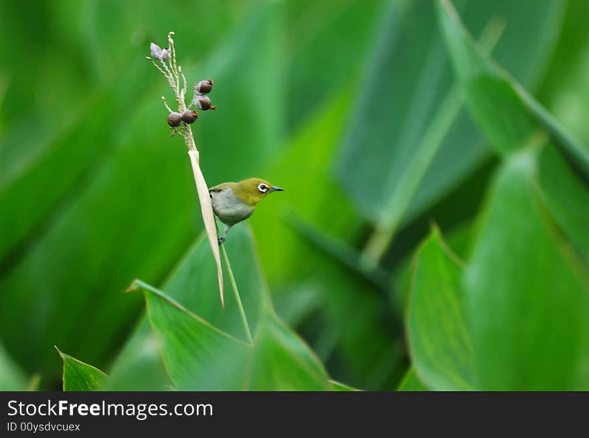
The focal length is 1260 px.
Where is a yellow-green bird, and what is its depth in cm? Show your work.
Pixel: (238, 200)
Edge pixels: (215, 214), (268, 182)
Size in pixels = sqrt((268 - 215)^2 + (214 - 182)^2) = 62 px
Real size: about 5.1 cm
Depth = focal length * real size / size in pixels = 1260 * 5.1 / 62 = 103.6 cm
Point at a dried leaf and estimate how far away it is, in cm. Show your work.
Pixel: (207, 214)
Edge pixels: (193, 149), (224, 305)
Size in pixels = sqrt((224 - 193)^2 + (305 - 149)^2) = 159 px
Real size: about 12.6 cm
Depth = focal length * real size / size in pixels = 1260 * 12.6 / 159 = 99.8 cm
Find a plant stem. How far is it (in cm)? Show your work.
Pixel: (236, 294)
Edge pixels: (221, 245), (252, 344)
Size in pixels = sqrt((252 - 221)^2 + (344 - 245)^2) = 104 px
Real size: about 8.8 cm
Depth = focal length * real size / size in pixels = 1260 * 8.8 / 104 = 106.6 cm
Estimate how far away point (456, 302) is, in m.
1.28
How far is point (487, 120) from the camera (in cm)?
145.5
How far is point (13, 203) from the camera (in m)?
1.61
